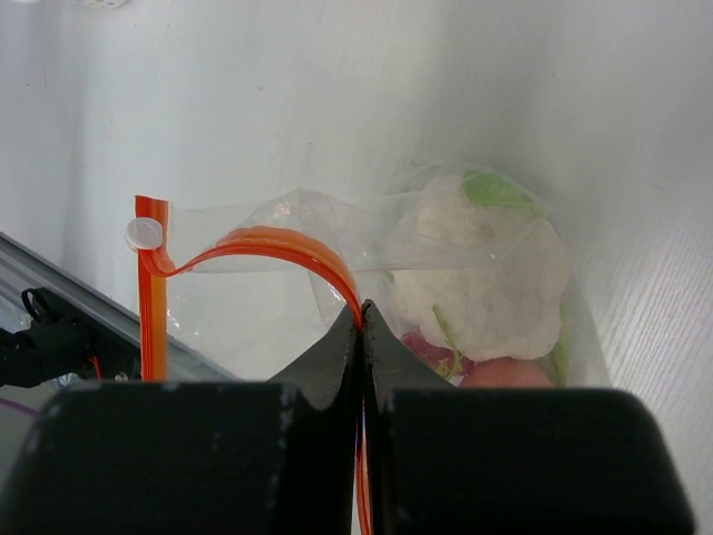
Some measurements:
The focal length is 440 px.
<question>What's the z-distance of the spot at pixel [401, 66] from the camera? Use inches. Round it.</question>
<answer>13 in</answer>
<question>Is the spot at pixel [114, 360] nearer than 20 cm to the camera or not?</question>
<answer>no</answer>
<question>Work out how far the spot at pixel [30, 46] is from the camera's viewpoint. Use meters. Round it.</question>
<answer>0.51 m</answer>
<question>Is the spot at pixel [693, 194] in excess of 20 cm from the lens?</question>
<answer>yes</answer>
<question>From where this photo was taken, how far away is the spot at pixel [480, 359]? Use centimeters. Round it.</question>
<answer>31 cm</answer>
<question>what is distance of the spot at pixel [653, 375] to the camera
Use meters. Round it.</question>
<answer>0.27 m</answer>
